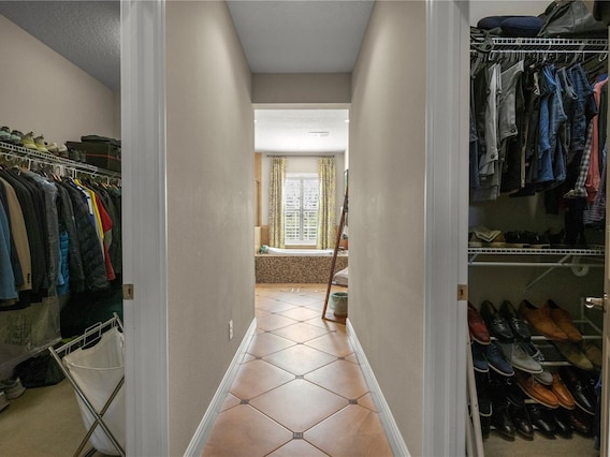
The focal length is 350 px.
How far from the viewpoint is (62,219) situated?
2148mm

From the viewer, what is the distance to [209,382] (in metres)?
1.93

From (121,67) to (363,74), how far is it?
77.7 inches

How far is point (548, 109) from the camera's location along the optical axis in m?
1.68

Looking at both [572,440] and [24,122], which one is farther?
[24,122]

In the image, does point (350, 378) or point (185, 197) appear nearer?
point (185, 197)

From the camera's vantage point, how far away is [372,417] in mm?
2043

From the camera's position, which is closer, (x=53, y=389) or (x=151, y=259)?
(x=151, y=259)

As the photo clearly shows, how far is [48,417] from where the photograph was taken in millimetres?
2027

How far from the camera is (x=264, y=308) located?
14.5ft

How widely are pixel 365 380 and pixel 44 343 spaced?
2.29m

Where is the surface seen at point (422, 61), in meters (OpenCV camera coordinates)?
(0.46, -0.66, 1.39)

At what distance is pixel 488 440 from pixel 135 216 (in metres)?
2.02

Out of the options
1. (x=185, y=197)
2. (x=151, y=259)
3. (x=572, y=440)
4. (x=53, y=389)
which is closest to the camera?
(x=151, y=259)

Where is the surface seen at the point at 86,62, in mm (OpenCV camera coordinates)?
(-1963, -1490, 3122)

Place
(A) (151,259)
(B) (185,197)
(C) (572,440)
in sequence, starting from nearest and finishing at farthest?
(A) (151,259)
(B) (185,197)
(C) (572,440)

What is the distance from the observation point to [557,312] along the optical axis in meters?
1.98

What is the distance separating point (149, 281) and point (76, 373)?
68 cm

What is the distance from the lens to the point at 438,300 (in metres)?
1.29

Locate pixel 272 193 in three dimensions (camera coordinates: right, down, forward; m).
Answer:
(-0.74, -0.79, 7.89)

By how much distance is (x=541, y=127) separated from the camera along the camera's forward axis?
167 cm

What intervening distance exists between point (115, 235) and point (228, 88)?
1.40 meters

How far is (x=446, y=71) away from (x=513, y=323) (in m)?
1.41
